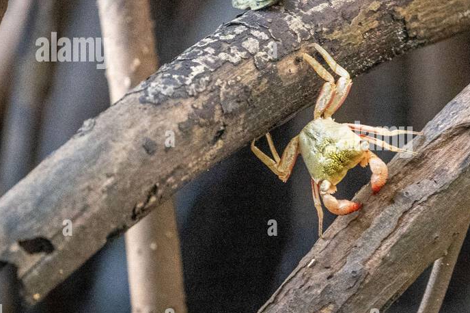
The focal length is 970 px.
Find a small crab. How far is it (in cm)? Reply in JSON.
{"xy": [330, 145], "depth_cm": 30.5}
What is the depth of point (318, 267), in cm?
28.9
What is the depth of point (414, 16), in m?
0.344
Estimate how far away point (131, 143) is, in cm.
26.9
